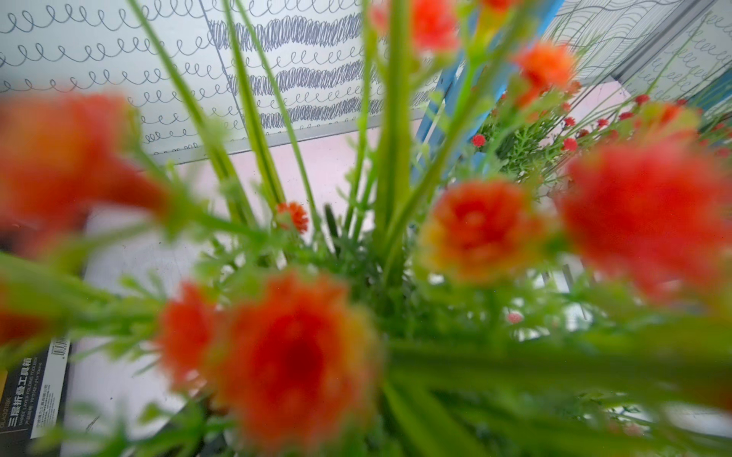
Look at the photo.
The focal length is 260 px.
**Which object has the greater depth, the spot at column 183, row 65 or the spot at column 114, row 386? Tell me briefly.**
That's the spot at column 183, row 65.

**What's the z-distance of the spot at column 277, row 400 from the camera? Tell me briefly.**
That's 1.5 inches.

**What's the range from the camera to the spot at column 271, row 20? Tell me briefly.**
I'd estimate 10.8 inches.

**What's the distance to the spot at column 88, row 83 from the camera position? Tell me briefly.**
Its depth is about 10.5 inches.

**What distance is the spot at column 193, row 51 from the camera at? Tell me briefly.**
About 10.8 inches.

